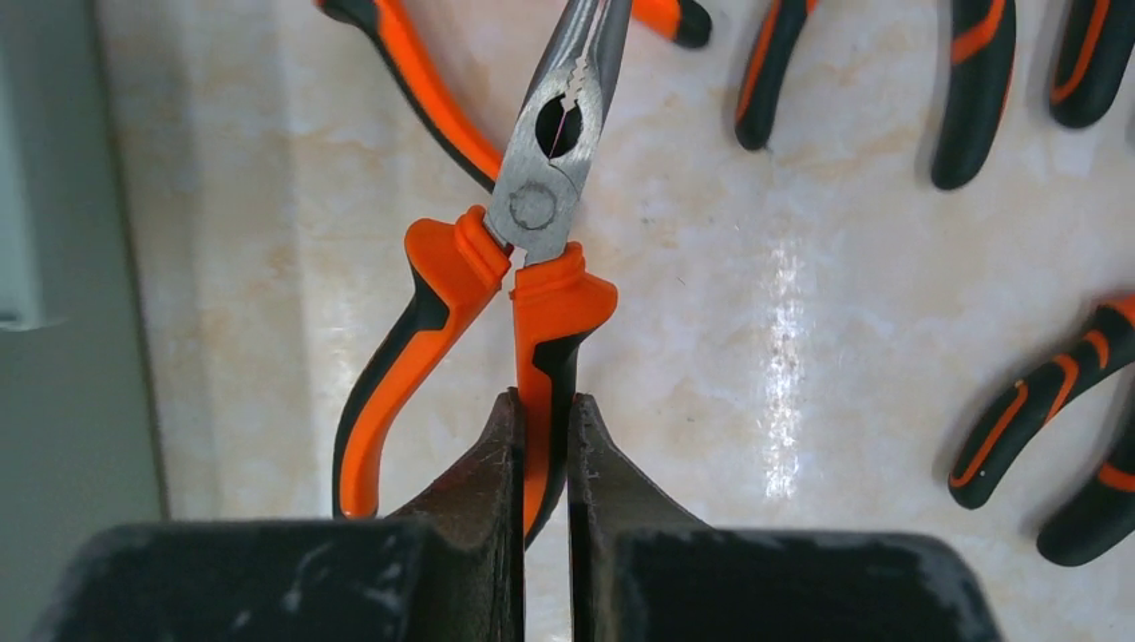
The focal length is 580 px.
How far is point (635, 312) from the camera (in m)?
0.234
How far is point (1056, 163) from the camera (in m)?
0.205
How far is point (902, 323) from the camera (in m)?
0.220
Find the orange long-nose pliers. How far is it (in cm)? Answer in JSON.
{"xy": [459, 253], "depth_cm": 11.6}
